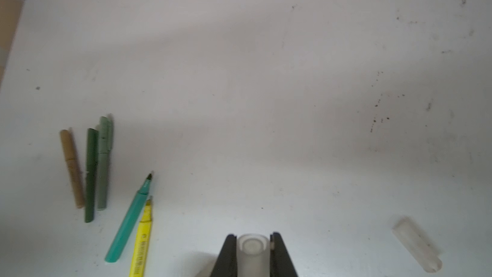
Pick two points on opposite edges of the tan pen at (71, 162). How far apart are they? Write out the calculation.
Actual size ≈ 13.7 cm
Endpoints: (64, 129), (81, 207)
Size in pixels = √((81 − 64)² + (207 − 129)²) = 80 px
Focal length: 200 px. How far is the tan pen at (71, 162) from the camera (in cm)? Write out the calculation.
Distance = focal length × actual size ÷ size in pixels = 200 × 13.7 ÷ 80 = 34.2 cm
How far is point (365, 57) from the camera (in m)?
0.23
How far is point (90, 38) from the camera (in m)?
0.40
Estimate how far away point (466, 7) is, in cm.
20.9
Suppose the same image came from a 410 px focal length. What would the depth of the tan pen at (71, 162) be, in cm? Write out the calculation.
Distance = focal length × actual size ÷ size in pixels = 410 × 13.7 ÷ 80 = 70.2 cm
